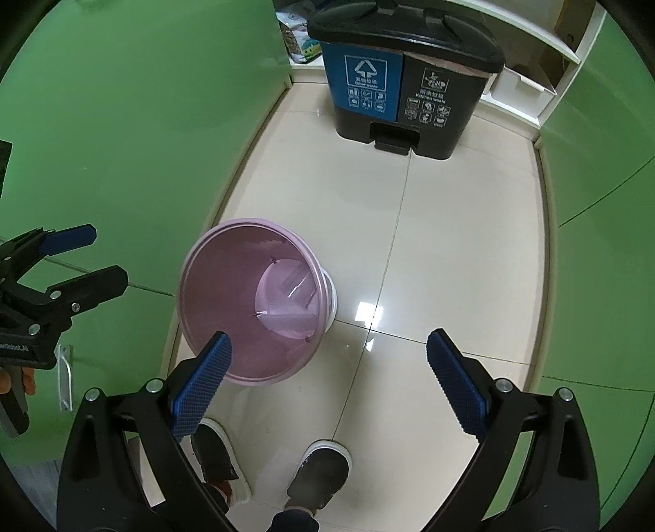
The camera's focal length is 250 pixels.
Q: I want to know how far the point at (334,198) is from the camera. A rough figure will do.
A: Approx. 64 cm.
Q: What distance separates the point at (273,52) from the camera? A rough figure will do.
A: Approx. 56 cm.
Q: Which one is farther, camera-wise: the point at (391,65) or the point at (240,131)?
A: The point at (240,131).
Q: Please report the distance between the lens and the point at (456,232). A rough figure will do.
A: Approx. 58 cm.
Q: Tell me how far into the scene the point at (128,321) sits, measured from the camera. A rough figure will do.
A: Approx. 39 cm.
